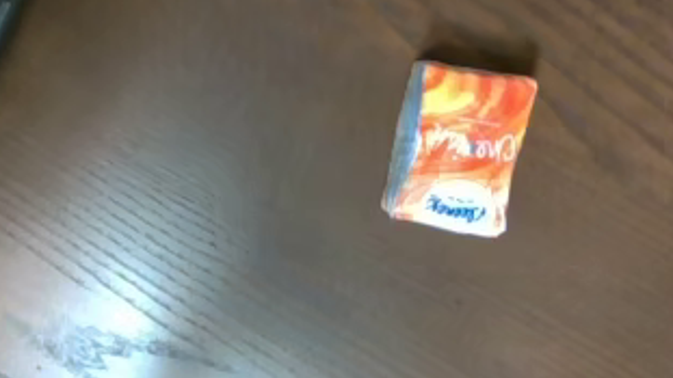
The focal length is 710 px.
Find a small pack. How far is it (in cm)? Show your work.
Location: (462, 147)
Opposite edges: (439, 228), (475, 71)
Size in pixels = √((475 - 439)² + (228 - 71)²) = 161 px
Actual size ≈ 7.4 cm
Depth = focal length · actual size / size in pixels = 710 · 7.4 / 161 = 32.6 cm
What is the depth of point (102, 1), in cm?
34.2
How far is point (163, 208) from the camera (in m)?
0.36
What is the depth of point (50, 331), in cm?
38.2
